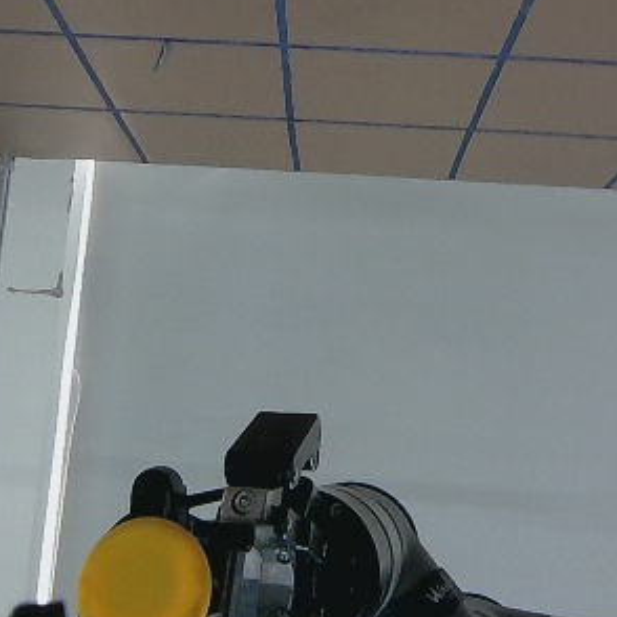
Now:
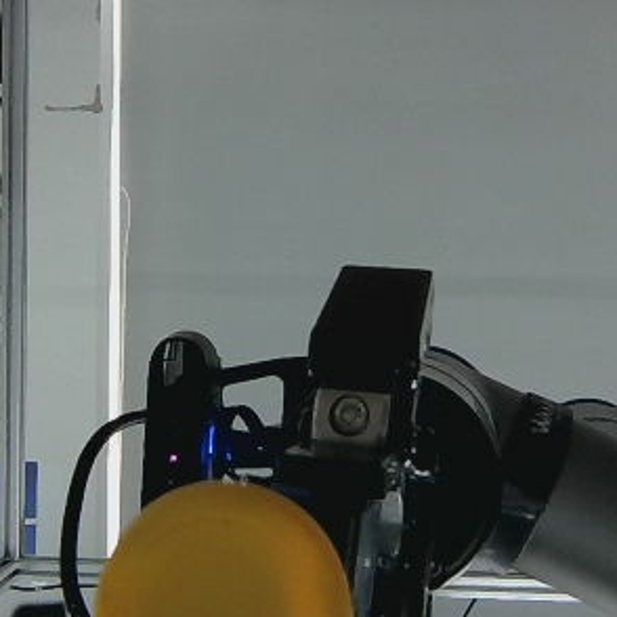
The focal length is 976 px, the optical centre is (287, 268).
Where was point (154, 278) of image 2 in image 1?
[97, 462]
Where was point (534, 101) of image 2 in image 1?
[473, 318]
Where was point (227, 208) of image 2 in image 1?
[175, 398]
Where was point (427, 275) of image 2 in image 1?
moved
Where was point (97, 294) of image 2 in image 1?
[39, 475]
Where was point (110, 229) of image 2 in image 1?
[58, 411]
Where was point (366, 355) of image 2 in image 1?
moved
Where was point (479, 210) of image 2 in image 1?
[418, 418]
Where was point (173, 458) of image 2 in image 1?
moved
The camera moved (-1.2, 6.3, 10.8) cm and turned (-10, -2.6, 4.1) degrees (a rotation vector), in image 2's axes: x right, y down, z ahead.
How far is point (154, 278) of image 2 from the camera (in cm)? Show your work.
Match in image 1: (97, 462)
Lens distortion: small
With the camera's turn undone = (97, 462) rotated by (10, 2.6, -4.1) degrees = (154, 300)
Parallax in y = 300 - 278 = 22 px
Pixels from centre = 300 - 268 = 32 px
Depth = (focal length × move down - pixels from centre × move ahead) / parallax = (976 × 6.3 - 32 × 10.8) / 22 = (6148.8 - 345.6) / 22 = 5803.2 / 22 = 263.8 cm
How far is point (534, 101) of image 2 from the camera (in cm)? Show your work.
Match in image 1: (473, 318)
Lens distortion: small
With the camera's turn undone = (473, 318) rotated by (10, 2.6, -4.1) degrees = (518, 131)
Parallax in y = 131 - 101 = 30 px
Pixels from centre = 131 - 268 = -137 px
Depth = (focal length × move down - pixels from centre × move ahead) / parallax = (976 × 6.3 - (-137) × 10.8) / 30 = (6148.8 - (-1479.6)) / 30 = 7628.4 / 30 = 254.3 cm
